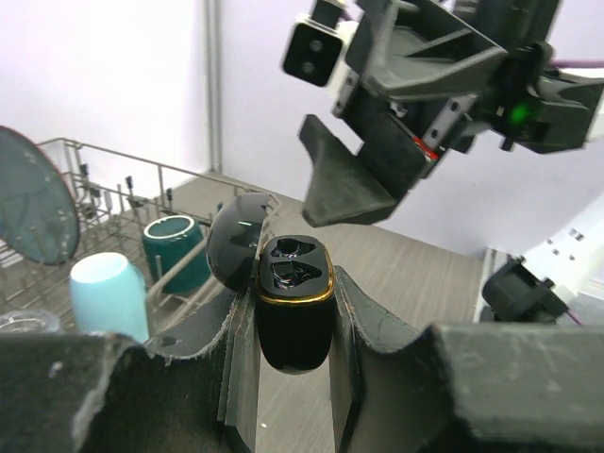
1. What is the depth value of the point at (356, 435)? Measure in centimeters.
Roughly 8 cm.
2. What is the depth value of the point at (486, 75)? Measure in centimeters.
Roughly 18 cm.
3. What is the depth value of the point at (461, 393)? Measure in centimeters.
Roughly 3 cm.
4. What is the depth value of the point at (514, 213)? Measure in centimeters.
Roughly 73 cm.
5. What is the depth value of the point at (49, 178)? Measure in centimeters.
Roughly 47 cm.
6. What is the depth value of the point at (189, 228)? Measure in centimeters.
Roughly 51 cm.
